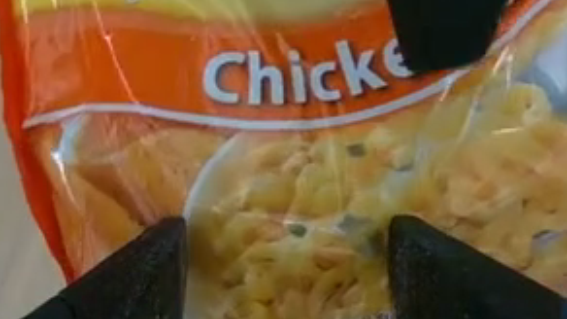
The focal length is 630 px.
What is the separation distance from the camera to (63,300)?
72 millimetres

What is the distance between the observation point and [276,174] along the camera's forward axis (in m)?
0.111

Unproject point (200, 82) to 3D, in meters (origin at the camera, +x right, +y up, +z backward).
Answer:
(-0.015, 0.014, -0.112)

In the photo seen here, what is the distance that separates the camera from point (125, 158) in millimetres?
110

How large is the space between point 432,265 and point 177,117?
0.050 metres

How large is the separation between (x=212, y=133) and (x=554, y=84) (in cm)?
6.2

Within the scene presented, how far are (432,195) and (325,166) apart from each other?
0.065 ft

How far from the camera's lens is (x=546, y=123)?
0.381 ft

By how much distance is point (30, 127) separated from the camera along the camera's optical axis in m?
0.112

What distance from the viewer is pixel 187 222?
4.32 inches

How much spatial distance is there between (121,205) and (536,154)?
0.074 metres

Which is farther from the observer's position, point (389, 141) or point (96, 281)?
point (389, 141)

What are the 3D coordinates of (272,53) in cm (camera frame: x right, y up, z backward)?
(-0.2, 1.9, -11.4)

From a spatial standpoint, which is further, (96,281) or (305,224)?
(305,224)

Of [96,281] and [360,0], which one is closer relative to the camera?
[96,281]

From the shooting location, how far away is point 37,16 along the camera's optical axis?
11.2cm

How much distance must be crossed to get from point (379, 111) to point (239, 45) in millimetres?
28

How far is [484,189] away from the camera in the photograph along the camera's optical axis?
0.115 metres

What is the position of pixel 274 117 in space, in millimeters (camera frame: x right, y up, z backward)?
(-2, 8, -112)

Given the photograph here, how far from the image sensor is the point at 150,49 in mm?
112

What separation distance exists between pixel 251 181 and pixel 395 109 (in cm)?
2.9
